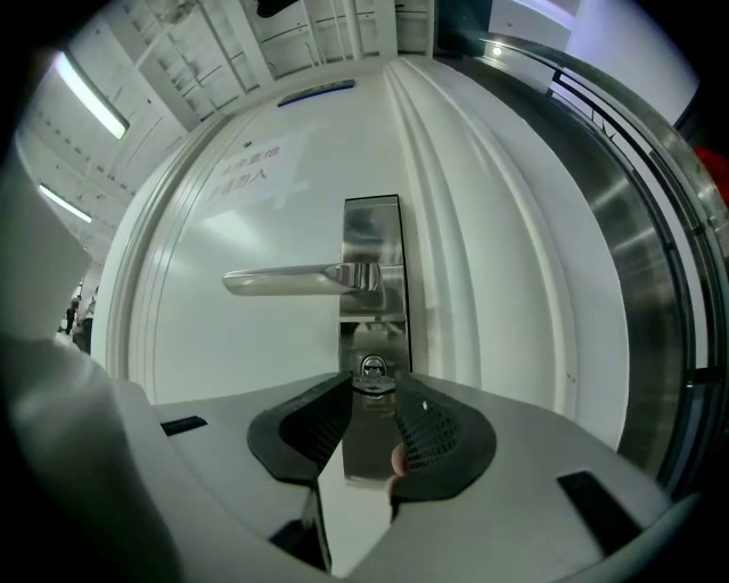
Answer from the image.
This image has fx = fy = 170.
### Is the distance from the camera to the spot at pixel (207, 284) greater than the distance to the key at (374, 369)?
yes

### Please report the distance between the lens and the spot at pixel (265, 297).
19 cm

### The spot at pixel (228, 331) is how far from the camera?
18 cm

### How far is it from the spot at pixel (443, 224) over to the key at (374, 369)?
15 cm

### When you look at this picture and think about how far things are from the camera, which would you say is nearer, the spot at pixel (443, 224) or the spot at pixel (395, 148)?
the spot at pixel (443, 224)

